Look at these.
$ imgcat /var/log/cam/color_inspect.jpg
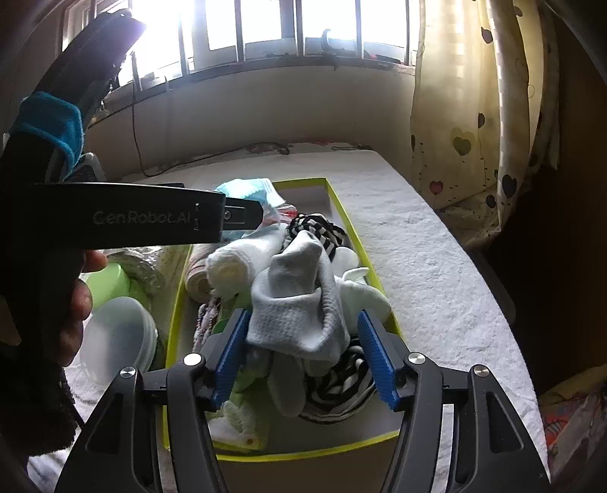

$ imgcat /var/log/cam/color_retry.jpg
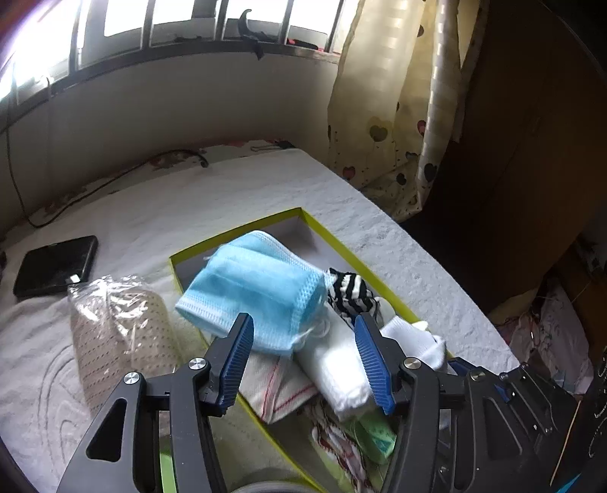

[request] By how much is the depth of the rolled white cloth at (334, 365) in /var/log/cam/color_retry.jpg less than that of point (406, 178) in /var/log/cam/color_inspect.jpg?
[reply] 44.0 centimeters
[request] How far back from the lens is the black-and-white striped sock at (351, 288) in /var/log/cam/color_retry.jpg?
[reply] 16.8 centimeters
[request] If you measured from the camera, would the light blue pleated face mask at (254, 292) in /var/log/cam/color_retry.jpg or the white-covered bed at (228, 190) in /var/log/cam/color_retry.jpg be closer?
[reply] The light blue pleated face mask
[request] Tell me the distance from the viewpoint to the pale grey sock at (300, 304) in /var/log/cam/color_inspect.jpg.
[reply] 10.0 centimeters
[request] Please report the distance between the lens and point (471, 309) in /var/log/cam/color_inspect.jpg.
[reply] 17.3 centimeters
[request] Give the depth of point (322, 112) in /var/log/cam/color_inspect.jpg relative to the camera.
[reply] 47.9 centimeters
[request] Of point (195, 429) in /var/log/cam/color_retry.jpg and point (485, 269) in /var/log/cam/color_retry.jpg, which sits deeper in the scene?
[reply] Point (485, 269) in /var/log/cam/color_retry.jpg
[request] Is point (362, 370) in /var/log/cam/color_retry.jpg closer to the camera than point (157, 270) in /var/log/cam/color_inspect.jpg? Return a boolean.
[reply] True
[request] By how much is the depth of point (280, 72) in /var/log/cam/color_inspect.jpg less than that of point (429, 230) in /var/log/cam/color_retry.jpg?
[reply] 44.0 centimeters
